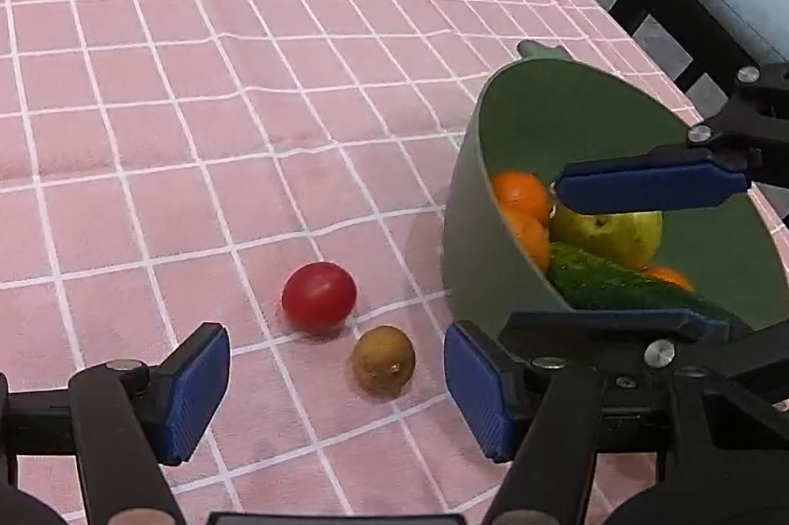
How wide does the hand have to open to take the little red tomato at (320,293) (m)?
0.030 m
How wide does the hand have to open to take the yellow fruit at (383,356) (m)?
0.025 m
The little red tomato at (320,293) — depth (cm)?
26.1 cm
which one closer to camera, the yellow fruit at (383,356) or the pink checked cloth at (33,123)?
the yellow fruit
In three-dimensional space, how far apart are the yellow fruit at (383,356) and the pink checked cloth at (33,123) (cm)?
19.4 cm
